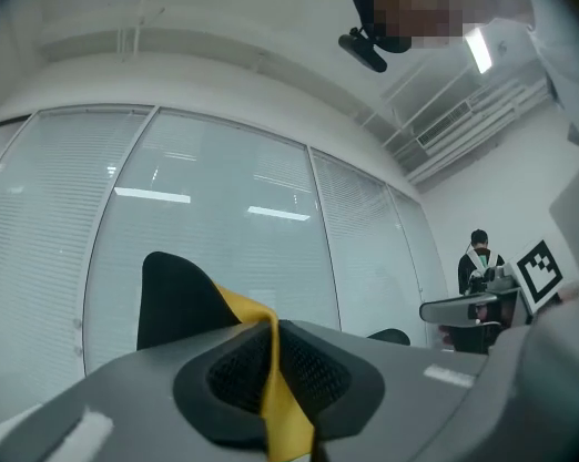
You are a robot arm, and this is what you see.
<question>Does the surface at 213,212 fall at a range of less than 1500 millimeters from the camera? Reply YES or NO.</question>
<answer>YES</answer>
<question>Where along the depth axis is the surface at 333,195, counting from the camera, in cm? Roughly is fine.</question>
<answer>113</answer>
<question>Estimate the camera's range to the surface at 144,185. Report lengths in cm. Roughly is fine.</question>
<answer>54</answer>
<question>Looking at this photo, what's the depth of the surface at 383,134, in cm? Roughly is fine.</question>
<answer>239</answer>
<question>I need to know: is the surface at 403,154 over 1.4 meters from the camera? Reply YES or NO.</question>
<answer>YES</answer>
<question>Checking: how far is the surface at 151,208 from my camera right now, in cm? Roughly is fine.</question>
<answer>53</answer>
